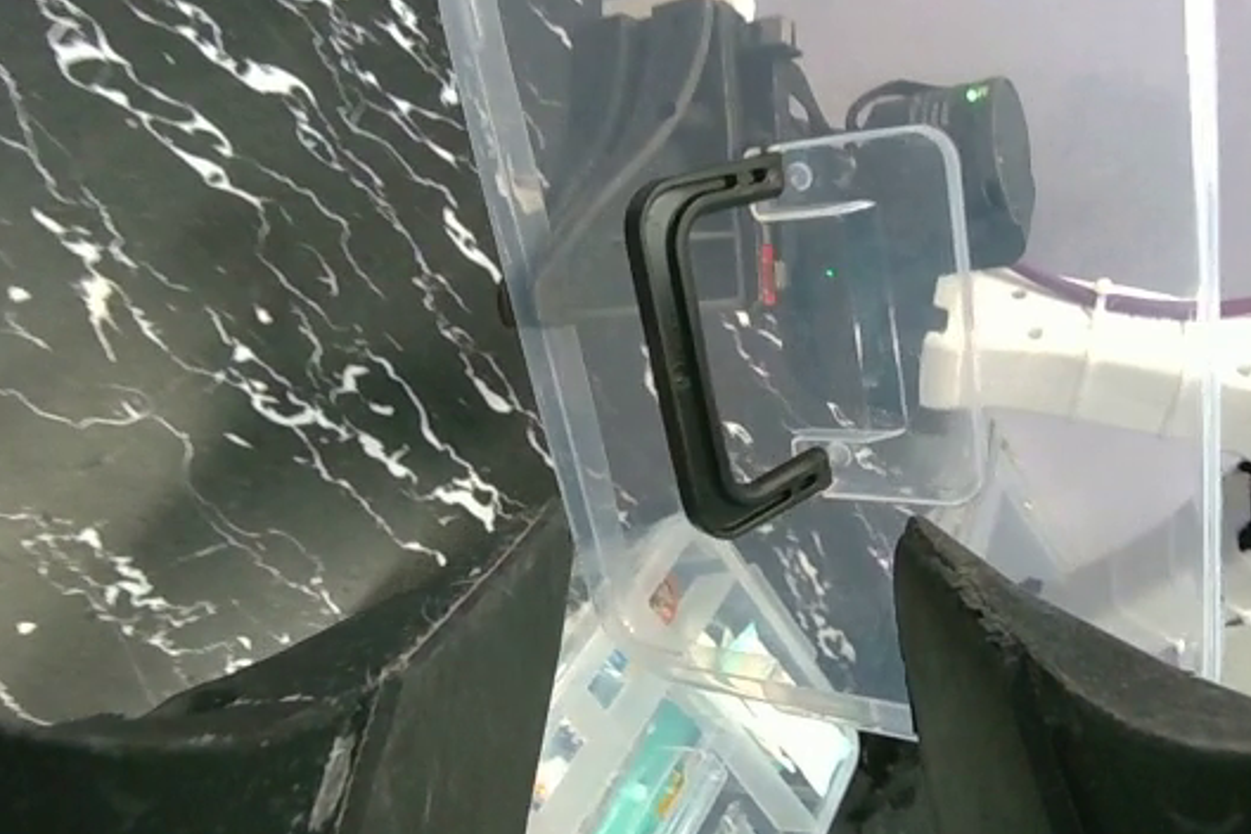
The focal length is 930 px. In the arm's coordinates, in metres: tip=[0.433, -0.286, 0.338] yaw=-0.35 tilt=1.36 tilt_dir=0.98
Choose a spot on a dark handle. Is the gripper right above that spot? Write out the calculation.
Dark handle: pixel (723, 508)
Where the gripper would land: (116, 661)
Gap right in the picture ≈ 0.032 m
Gap up in the picture ≈ 0.014 m
Picture right, in the arm's axes = (cos(yaw), sin(yaw)) = (cos(-0.35), sin(-0.35)) = (0.939, -0.343)
Picture up, in the arm's axes = (-sin(yaw), cos(yaw)) = (0.343, 0.939)
Move = gap right × picture right + gap up × picture up = 0.032 × (0.939, -0.343) + 0.014 × (0.343, 0.939) = (0.035, 0.002) m
Target = tip + move = (0.433, -0.286) + (0.035, 0.002) = (0.468, -0.284) m
Distance to move = √(0.035² + 0.002²) = 0.035 m
Lined up (within 0.02 m)? 0.035 ≥ 0.02, so no
